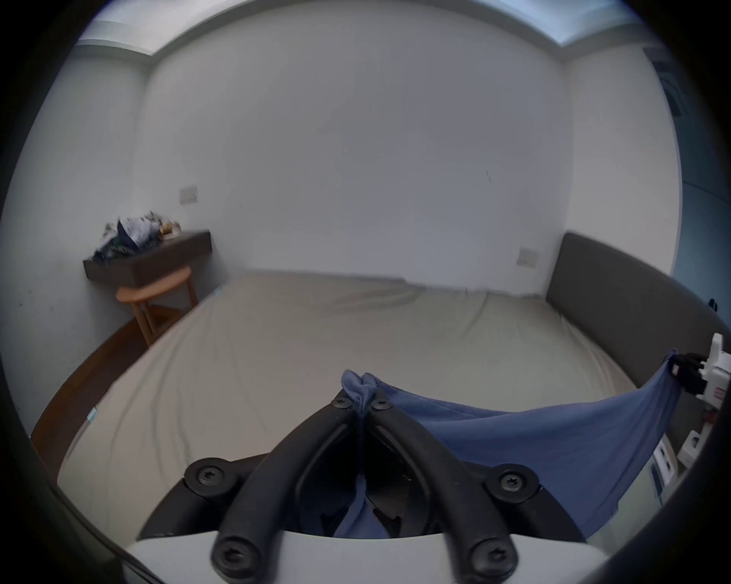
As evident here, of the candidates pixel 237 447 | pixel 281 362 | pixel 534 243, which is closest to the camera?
pixel 237 447

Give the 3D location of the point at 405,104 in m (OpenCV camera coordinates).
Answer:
(0.196, -0.945, 0.800)

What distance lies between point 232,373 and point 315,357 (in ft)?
0.82

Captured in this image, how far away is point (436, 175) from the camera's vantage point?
956mm

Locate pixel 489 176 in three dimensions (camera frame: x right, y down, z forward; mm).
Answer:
(660, -629, 933)

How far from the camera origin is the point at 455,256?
113.3 centimetres

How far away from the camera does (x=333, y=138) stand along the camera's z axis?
2.931ft

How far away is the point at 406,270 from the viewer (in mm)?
1180

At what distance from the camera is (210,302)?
82.1 cm

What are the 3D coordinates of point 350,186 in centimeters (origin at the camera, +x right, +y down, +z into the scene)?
(-7.5, -53.5, 100.0)

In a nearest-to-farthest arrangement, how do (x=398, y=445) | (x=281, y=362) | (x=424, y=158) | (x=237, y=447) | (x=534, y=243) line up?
(x=398, y=445)
(x=237, y=447)
(x=281, y=362)
(x=424, y=158)
(x=534, y=243)

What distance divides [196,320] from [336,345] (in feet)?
1.90

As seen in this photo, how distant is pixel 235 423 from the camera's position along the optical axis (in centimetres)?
37.6

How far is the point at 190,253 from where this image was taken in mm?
958

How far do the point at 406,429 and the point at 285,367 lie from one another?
0.57 meters

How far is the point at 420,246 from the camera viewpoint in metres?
1.12

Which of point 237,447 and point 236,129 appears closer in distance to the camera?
point 237,447

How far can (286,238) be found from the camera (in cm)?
112.3

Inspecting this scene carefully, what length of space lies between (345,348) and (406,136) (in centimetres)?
101.0

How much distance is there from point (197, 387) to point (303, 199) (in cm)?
96.2

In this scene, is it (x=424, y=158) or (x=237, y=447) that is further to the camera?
(x=424, y=158)

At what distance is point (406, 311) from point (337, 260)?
0.49 m

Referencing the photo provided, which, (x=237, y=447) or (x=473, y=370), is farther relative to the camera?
(x=473, y=370)
